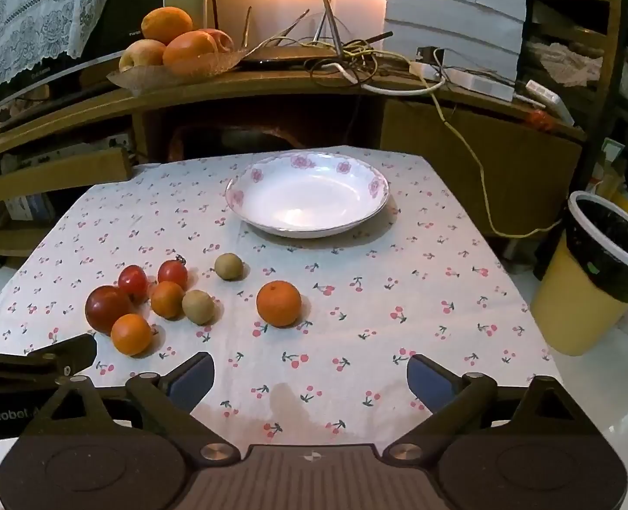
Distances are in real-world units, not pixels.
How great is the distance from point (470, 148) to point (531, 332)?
35.6 cm

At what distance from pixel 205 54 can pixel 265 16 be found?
448mm

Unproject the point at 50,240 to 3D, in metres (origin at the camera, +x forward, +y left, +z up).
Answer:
(0.337, 0.365, 0.029)

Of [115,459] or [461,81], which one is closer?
[115,459]

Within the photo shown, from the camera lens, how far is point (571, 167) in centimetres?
49.4

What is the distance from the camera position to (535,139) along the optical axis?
0.471 m

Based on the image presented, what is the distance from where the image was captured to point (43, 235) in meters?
0.574

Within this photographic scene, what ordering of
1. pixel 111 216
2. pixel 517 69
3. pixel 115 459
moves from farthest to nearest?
pixel 517 69 > pixel 111 216 > pixel 115 459

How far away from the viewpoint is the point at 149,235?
344 mm

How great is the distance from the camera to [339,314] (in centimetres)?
25.7

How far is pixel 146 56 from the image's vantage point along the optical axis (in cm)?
37.6

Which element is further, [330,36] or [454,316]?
[330,36]

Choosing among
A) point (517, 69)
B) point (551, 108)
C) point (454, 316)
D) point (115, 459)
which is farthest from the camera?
point (517, 69)

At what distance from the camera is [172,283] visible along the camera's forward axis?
0.827 ft

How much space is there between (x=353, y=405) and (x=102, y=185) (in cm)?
51.6

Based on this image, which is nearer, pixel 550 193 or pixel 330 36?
pixel 550 193

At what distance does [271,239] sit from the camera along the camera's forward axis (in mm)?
329

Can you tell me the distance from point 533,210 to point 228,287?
609 mm

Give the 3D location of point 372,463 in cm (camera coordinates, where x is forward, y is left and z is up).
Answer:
(5.0, -1.1, -3.8)

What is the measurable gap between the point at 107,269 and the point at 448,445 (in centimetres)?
35.2

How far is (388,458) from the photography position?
5.1 cm

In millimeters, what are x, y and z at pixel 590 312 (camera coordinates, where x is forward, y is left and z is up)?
(441, -534, -98)

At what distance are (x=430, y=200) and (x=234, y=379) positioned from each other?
0.322m
